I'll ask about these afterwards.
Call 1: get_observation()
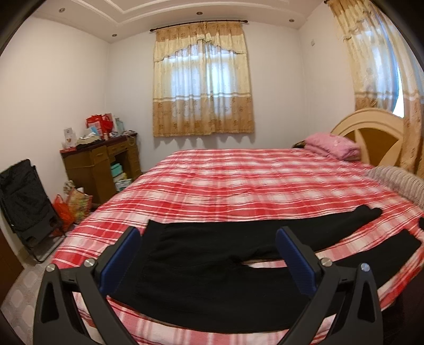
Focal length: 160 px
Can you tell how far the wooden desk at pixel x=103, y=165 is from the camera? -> roughly 1.6m
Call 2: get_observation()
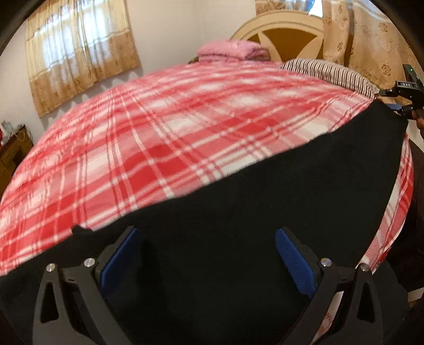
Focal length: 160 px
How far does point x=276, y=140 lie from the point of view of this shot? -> roughly 0.2m
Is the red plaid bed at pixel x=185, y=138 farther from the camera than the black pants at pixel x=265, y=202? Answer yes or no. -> yes
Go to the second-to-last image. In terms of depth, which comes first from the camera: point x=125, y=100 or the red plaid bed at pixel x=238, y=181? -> the red plaid bed at pixel x=238, y=181
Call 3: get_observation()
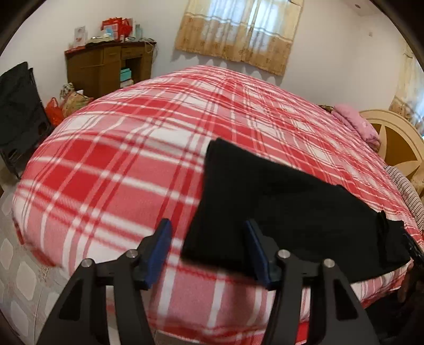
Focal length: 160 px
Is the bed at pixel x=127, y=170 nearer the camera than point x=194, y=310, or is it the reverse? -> point x=194, y=310
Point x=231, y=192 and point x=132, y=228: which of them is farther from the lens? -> point x=231, y=192
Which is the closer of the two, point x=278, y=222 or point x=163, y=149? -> point x=278, y=222
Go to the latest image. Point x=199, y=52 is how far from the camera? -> roughly 1.7m
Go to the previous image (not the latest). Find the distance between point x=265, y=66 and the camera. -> roughly 0.7m
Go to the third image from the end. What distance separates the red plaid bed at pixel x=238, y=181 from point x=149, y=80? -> roughly 2.3m
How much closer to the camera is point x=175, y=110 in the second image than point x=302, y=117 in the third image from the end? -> 1.8m
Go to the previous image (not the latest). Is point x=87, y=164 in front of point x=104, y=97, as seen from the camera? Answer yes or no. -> yes
